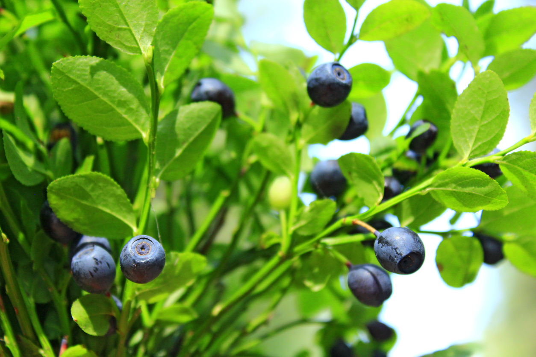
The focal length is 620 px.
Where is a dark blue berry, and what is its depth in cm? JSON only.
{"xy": [400, 250], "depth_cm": 9.1}
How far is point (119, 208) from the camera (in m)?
0.095
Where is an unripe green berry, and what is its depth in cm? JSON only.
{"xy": [280, 192], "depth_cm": 12.3}
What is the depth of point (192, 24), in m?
0.094
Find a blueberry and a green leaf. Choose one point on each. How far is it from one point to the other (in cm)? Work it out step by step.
Blueberry: pixel (93, 268), depth ~ 9.3 cm
Green leaf: pixel (101, 98), depth ~ 9.1 cm
Difference across the image ~ 2.6 cm
Depth difference = 9.3 - 9.1 = 0.2 cm
Total distance = sqrt(difference across the image**2 + depth difference**2) = sqrt(2.6**2 + 0.2**2) = 2.6 cm
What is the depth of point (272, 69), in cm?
11.1
